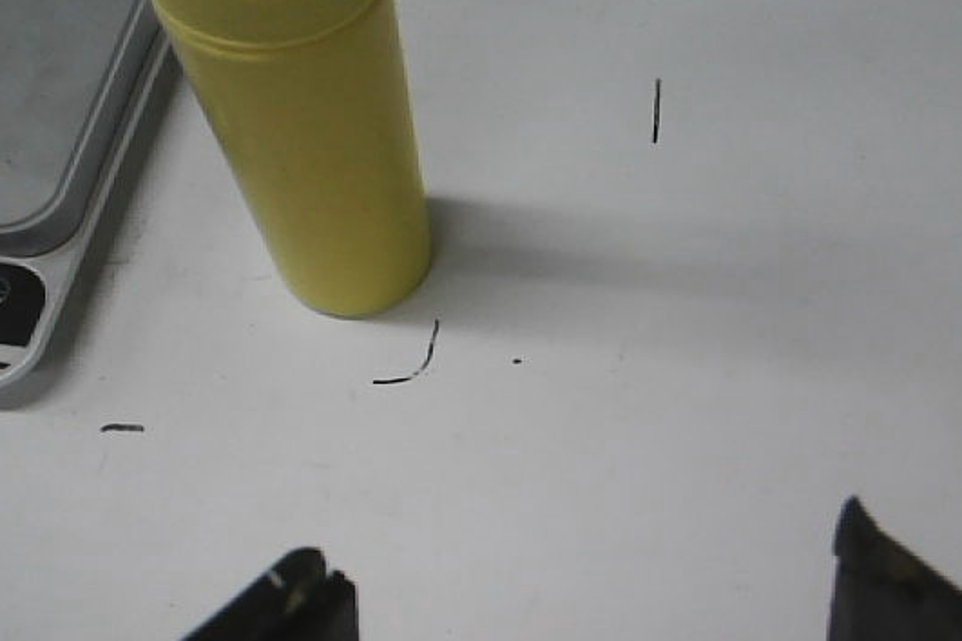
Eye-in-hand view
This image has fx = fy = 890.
- How far in front of the tool tip does the bottle @ x=283, y=33 sit along the tool axis, ignoring sideways offset? Answer in a sentence.
- The gripper's remaining advance to be level with the bottle @ x=283, y=33 is 14.5 centimeters.
- How far away from the fingertips is the scale @ x=82, y=47? Tell me briefly.
- Distance from the fingertips to the scale @ x=82, y=47: 35.6 centimeters.
- Estimate the sideways and vertical offset of the bottle @ x=283, y=33 from the gripper's line of sight. Answer in a sentence.
- To line the gripper up with the bottle @ x=283, y=33, it should move 7.7 centimeters left and 6.9 centimeters up.
